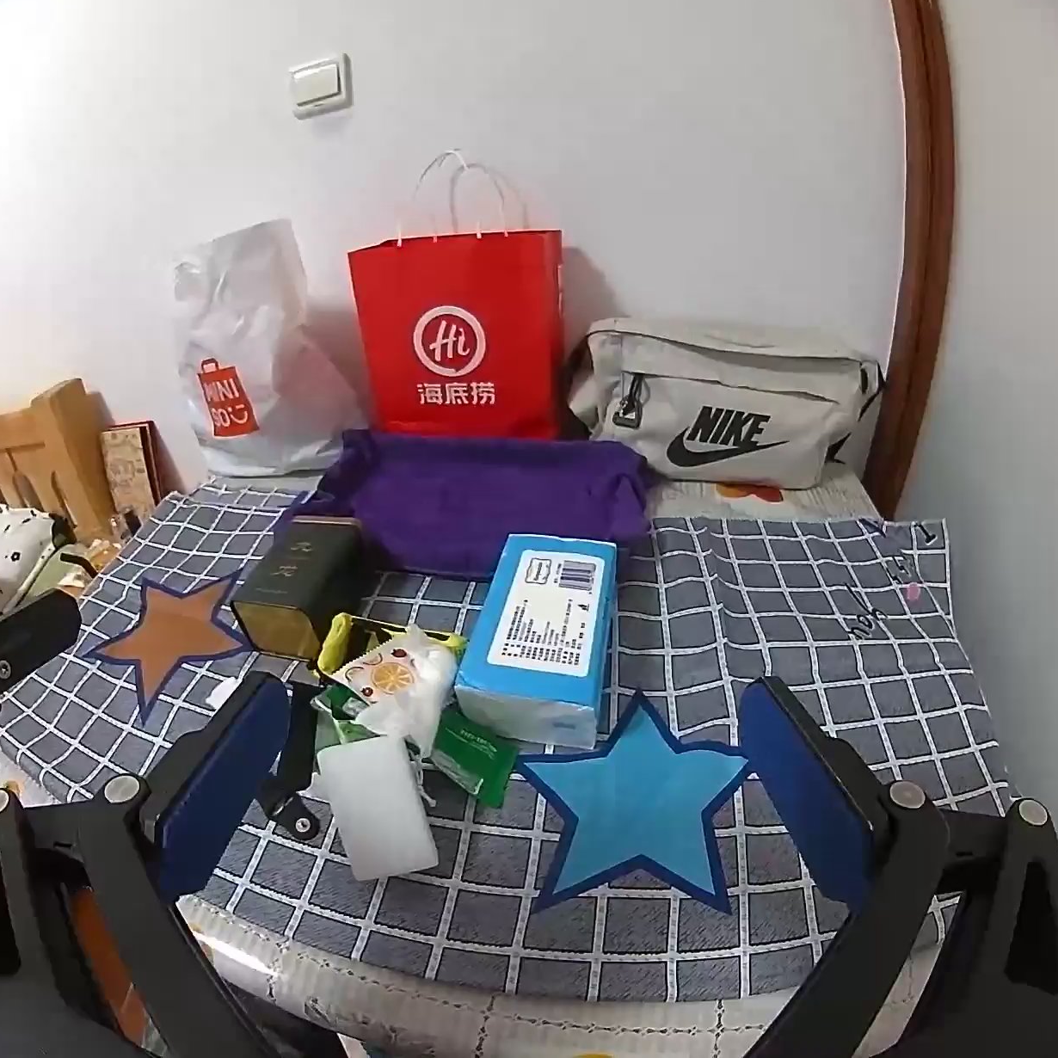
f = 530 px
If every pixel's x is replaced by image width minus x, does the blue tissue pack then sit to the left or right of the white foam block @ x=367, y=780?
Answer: left
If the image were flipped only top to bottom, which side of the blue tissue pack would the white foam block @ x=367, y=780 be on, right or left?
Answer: left
